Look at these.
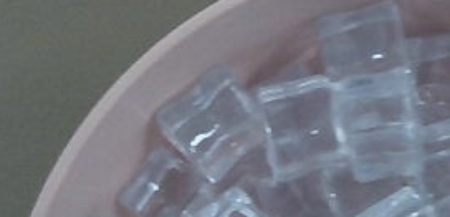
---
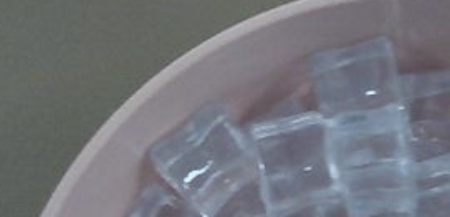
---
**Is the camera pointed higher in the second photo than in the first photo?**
yes

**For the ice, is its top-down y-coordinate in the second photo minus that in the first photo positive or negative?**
positive

